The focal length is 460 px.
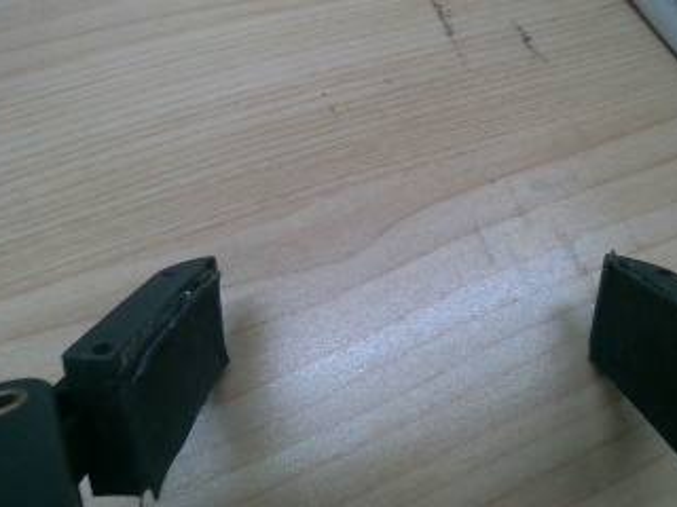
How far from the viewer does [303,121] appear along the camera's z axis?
0.133m

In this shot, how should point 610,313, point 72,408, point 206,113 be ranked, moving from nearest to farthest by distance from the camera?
point 72,408 → point 610,313 → point 206,113

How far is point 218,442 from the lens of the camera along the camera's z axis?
100 millimetres

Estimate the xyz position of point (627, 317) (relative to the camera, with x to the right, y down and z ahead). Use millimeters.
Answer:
(51, 11, 79)

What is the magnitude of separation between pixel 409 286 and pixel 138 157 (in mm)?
85

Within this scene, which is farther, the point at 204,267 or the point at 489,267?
the point at 489,267

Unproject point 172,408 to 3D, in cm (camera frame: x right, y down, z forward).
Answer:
(-2.6, 2.5, 7.3)

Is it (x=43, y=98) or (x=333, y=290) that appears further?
(x=43, y=98)

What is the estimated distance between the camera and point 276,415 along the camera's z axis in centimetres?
10.1

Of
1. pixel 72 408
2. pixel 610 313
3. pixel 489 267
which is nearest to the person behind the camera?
pixel 72 408

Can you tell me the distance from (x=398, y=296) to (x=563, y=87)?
81mm

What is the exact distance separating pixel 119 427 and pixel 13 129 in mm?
120

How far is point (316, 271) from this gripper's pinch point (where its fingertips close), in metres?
0.020

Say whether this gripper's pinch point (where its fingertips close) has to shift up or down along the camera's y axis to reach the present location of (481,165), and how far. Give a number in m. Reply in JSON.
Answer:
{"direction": "up", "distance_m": 0.031}

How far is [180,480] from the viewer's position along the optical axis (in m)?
0.097

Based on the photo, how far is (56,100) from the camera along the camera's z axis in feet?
0.474

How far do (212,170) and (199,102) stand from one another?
25 millimetres

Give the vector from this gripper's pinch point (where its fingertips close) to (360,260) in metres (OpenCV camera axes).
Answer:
(-0.009, -0.006, 0.001)

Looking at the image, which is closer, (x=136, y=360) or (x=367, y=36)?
(x=136, y=360)

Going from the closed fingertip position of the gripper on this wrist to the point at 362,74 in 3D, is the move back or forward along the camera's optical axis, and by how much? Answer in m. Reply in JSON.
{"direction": "forward", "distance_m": 0.026}

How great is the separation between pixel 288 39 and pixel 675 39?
117 mm

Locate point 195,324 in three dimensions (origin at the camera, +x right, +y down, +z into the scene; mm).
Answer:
(-24, 12, 80)

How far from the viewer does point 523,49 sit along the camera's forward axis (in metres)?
0.138

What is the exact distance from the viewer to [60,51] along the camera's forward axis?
153mm

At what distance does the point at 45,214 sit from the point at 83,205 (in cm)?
1.0

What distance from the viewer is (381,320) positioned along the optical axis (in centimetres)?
10.8

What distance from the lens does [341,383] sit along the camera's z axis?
0.103 metres
